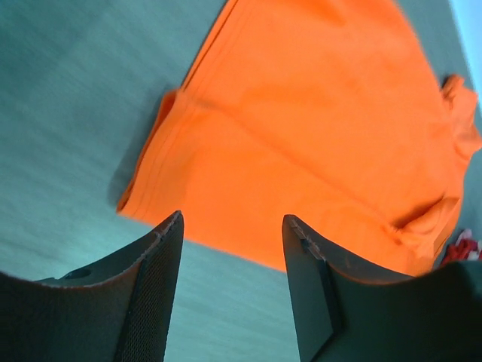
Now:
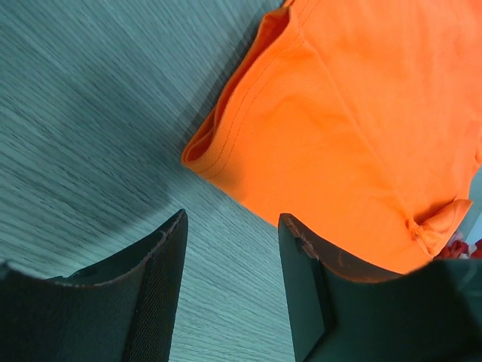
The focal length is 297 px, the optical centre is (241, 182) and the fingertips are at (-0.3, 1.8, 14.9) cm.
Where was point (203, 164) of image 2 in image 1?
[130, 211]
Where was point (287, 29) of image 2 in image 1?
[174, 106]
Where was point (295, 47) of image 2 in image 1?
[189, 115]
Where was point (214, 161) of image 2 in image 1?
[136, 207]
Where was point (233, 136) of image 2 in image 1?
[151, 187]
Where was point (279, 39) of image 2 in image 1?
[171, 114]
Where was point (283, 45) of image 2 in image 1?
[176, 116]
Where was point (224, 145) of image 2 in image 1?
[143, 194]
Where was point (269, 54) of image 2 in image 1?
[167, 125]
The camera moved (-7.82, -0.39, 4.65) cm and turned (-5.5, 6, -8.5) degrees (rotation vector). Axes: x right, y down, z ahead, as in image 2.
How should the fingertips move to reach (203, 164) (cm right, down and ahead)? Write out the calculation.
Same point in image 1: (130, 211)
Lens distortion: small
With the camera's turn undone = (130, 211) rotated by (5.5, -6, 8.5) degrees = (92, 163)
Parallax in x = 92 - 203 = -111 px
Pixels from centre = 92 - 241 = -149 px
Depth = (focal length * move right - pixels from centre * move ahead) / parallax = (297 * (-7.82) - (-149) * 4.65) / (-111) = (-2322.54 - (-692.85)) / (-111) = -1629.69 / (-111) = 14.7 cm
Right of the camera = (x - centre x) * depth / focal length = (203 - 241) * 14.7 / 297 = -1.9 cm
Down from the camera = (y - centre y) * depth / focal length = (164 - 182) * 14.7 / 297 = -0.9 cm
Offset = (right, down, depth) - fingertips = (-1.9, -0.9, 14.7) - (-0.3, 1.8, 14.9) = (-1.6, -2.7, -0.2) cm
Between the fingers? no
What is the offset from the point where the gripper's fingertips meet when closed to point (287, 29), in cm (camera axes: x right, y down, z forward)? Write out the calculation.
Same point in image 1: (174, 106)
Lens distortion: small
With the camera's turn undone = (174, 106) rotated by (5.5, -6, 8.5) degrees = (153, 60)
Parallax in x = 153 - 287 = -134 px
Pixels from centre = 153 - 241 = -88 px
Depth = (focal length * move right - pixels from centre * move ahead) / parallax = (297 * (-7.82) - (-88) * 4.65) / (-134) = (-2322.54 - (-409.2)) / (-134) = -1913.34 / (-134) = 14.3 cm
Right of the camera = (x - centre x) * depth / focal length = (287 - 241) * 14.3 / 297 = 2.2 cm
Down from the camera = (y - centre y) * depth / focal length = (29 - 182) * 14.3 / 297 = -7.4 cm
Offset = (right, down, depth) - fingertips = (2.2, -7.4, 14.3) - (-0.3, 1.8, 14.9) = (2.5, -9.2, -0.6) cm
Between the fingers? no
